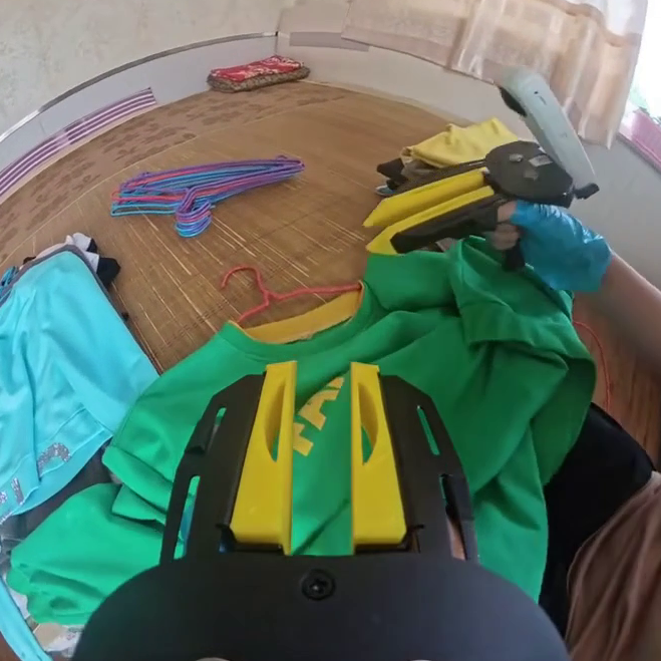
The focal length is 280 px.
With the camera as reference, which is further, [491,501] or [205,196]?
[205,196]

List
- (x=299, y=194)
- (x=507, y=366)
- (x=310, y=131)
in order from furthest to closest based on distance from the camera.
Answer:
(x=310, y=131) → (x=299, y=194) → (x=507, y=366)

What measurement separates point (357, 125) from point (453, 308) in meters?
1.068

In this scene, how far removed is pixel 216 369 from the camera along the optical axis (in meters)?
0.376

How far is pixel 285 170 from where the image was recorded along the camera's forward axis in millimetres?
675

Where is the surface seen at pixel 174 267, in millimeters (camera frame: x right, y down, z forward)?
(-318, -135, 524)

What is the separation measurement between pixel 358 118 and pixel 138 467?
146.9 centimetres

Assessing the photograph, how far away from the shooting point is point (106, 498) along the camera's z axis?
255 millimetres

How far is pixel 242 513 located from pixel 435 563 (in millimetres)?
48

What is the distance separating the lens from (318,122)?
1054 millimetres

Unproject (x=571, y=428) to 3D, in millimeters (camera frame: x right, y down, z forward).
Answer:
(309, 116, 268)

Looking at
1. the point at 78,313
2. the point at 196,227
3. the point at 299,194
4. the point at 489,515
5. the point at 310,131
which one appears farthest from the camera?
the point at 310,131

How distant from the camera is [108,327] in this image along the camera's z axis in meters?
0.392

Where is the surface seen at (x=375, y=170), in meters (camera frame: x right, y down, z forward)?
(0.137, -0.495, 0.795)

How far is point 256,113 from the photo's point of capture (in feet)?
3.778

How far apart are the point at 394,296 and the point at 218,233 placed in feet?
1.363

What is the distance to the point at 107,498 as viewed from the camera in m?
0.255

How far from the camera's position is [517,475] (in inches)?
10.10

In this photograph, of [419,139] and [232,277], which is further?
[419,139]

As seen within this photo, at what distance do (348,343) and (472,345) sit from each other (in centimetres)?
17.4

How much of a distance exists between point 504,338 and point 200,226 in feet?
2.032

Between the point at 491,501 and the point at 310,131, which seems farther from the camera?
the point at 310,131

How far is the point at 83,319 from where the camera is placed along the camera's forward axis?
1.241 ft
